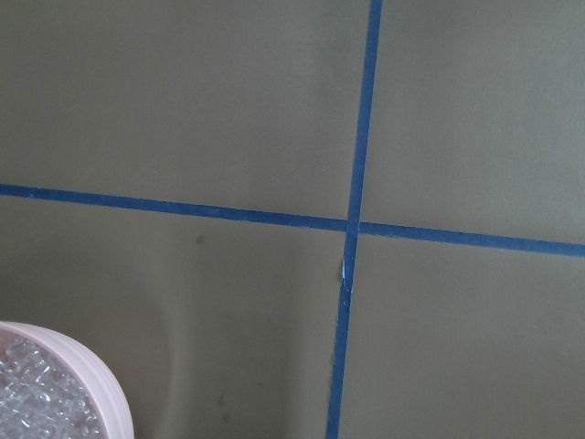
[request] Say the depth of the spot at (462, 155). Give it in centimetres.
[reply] 36.0cm
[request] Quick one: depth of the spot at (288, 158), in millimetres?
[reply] 370mm
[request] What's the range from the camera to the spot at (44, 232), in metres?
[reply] 0.381m
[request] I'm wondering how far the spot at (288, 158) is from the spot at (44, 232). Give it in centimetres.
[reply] 23.0cm
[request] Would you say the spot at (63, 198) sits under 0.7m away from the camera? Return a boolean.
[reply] true
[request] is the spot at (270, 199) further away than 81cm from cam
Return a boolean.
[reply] false
